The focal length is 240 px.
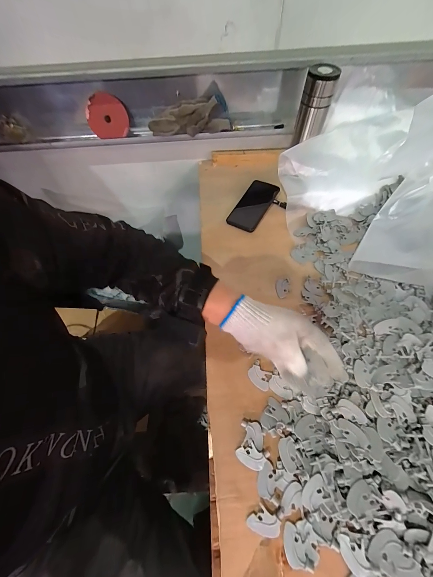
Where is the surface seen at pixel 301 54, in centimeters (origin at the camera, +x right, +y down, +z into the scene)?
(18.4, -50.8, 51.6)

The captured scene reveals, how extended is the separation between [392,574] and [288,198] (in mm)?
635

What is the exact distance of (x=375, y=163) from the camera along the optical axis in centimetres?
57.1

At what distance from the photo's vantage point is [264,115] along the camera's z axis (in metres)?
0.682

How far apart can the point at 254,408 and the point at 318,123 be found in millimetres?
636

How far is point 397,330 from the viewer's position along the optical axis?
0.434 m

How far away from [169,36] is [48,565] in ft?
3.443

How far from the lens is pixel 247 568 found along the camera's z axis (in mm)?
303

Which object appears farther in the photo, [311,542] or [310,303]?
[310,303]

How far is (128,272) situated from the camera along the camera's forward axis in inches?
12.77

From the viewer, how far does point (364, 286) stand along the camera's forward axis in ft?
1.597

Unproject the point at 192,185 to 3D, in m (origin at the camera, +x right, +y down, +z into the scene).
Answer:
(-0.083, -0.349, 0.805)

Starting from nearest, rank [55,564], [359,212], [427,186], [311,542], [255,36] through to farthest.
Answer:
[311,542]
[55,564]
[427,186]
[359,212]
[255,36]

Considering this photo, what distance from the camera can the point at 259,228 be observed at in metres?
0.587

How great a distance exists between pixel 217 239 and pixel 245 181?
0.212 meters

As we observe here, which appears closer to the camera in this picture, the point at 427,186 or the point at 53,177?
the point at 427,186

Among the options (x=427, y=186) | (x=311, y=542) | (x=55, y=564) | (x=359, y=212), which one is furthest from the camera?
(x=359, y=212)

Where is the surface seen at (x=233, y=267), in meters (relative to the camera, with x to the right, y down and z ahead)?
(0.038, -0.048, 0.528)

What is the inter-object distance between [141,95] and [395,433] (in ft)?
2.786

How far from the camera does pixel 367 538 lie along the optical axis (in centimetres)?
30.6

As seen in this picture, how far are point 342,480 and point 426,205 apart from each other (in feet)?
1.775

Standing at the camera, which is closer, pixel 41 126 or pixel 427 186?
pixel 427 186

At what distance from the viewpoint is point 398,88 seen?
23.78 inches
